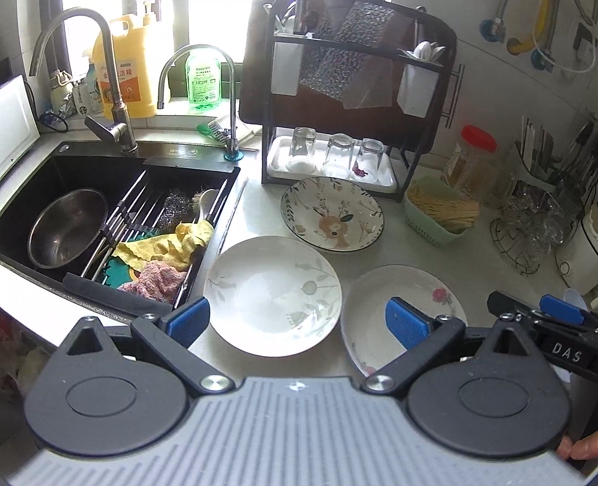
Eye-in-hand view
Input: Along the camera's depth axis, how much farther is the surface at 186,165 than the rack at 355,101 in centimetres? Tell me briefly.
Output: About 15.2 cm.
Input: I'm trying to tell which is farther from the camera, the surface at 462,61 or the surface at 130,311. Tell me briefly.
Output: Looks like the surface at 462,61.
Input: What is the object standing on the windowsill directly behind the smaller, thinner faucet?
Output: A green bottle.
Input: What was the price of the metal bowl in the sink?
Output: The photo cannot tell.
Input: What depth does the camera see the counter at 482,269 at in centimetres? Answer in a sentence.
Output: The depth is 47.0 cm.
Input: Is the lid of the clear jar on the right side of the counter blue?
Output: No, the lid of that jar is red.
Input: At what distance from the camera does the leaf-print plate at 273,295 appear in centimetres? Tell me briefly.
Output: Estimated at 39.6 cm.
